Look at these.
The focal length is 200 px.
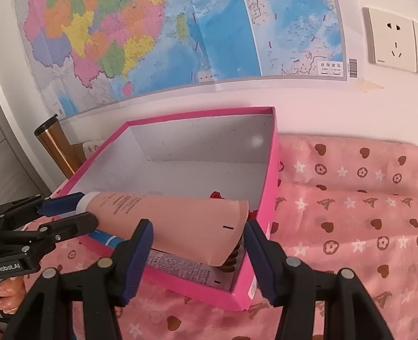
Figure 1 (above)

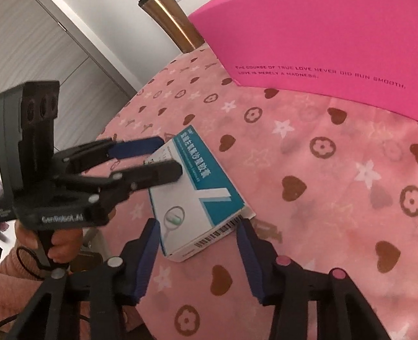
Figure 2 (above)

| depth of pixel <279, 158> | 14.2 cm. |
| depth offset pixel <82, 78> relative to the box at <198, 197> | 89.3 cm. |
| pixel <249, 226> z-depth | 10.4 cm. |
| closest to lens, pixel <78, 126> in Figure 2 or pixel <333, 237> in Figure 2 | Pixel <333, 237> in Figure 2. |
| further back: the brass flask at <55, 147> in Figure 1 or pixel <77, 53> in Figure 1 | The brass flask at <55, 147> in Figure 1. |
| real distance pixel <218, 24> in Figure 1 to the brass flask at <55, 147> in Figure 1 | 49.5 cm. |
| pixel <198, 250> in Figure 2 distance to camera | 12.5 cm. |
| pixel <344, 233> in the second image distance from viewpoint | 8.9 cm. |
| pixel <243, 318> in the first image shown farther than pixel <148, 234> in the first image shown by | 6.1 cm. |
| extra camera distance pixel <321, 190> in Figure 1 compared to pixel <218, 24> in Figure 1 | 3.8 cm. |
